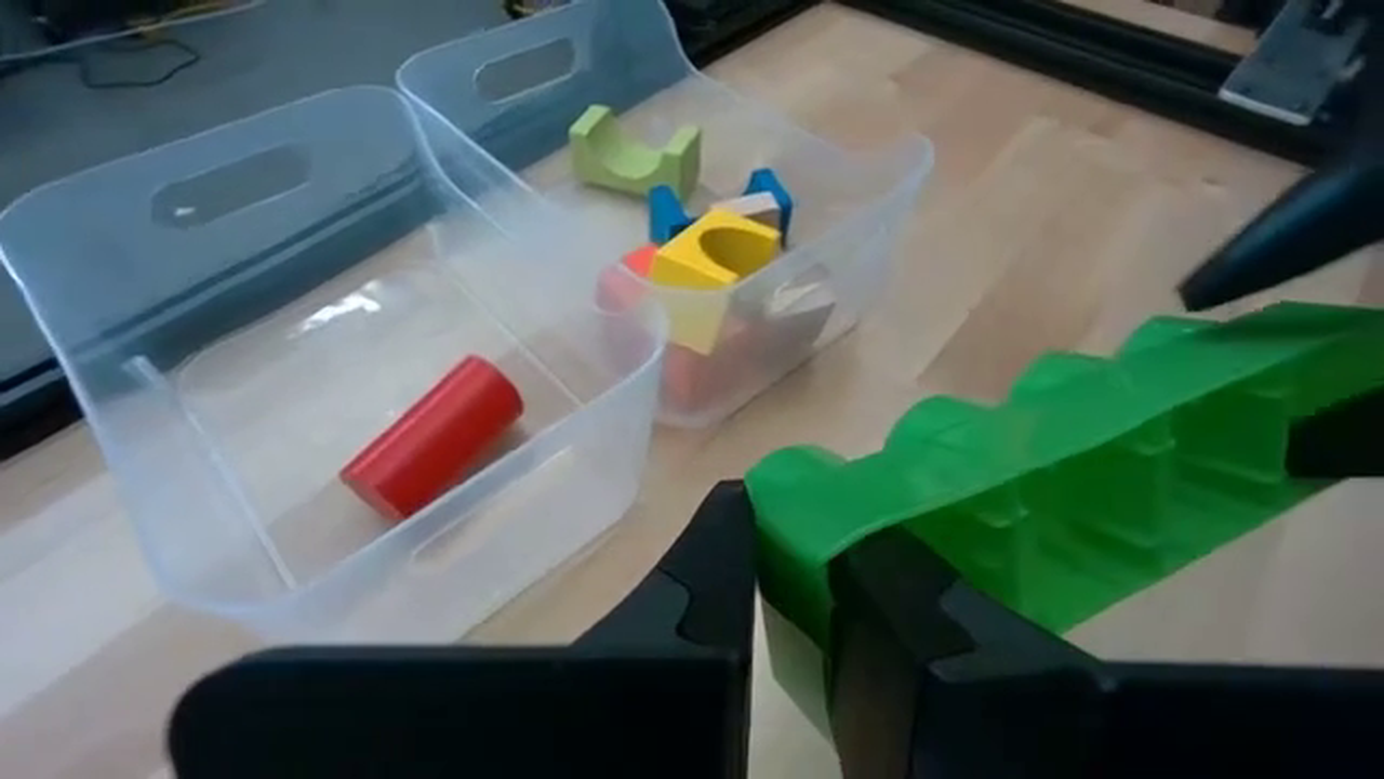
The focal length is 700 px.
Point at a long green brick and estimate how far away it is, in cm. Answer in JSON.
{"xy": [1073, 487], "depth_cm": 9.7}
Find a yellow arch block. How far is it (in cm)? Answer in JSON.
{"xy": [727, 245], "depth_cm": 27.6}
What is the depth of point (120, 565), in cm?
23.6
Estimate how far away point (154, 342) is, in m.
0.28
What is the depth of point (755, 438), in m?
0.28
